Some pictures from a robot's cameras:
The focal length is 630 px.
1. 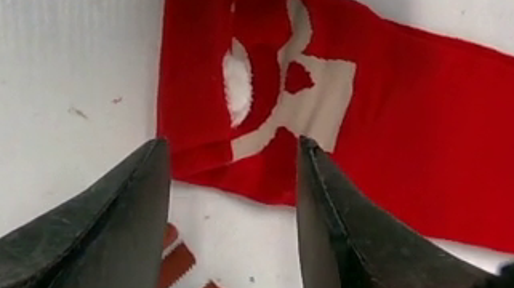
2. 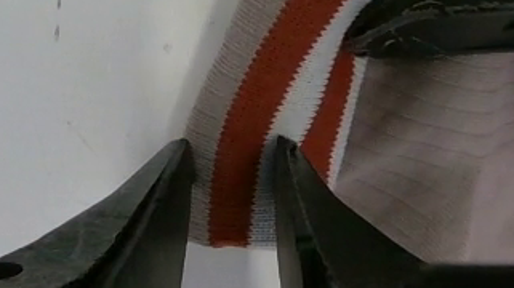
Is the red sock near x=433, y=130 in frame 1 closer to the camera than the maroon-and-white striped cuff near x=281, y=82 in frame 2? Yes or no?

No.

